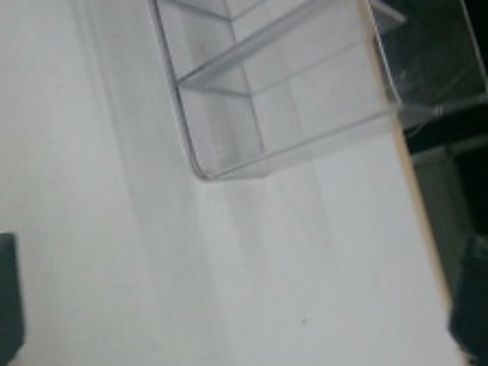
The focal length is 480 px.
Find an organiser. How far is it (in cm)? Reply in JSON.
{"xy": [314, 46], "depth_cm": 15.7}
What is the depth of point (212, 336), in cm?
18.8
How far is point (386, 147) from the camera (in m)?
0.38
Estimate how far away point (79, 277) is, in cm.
15.0
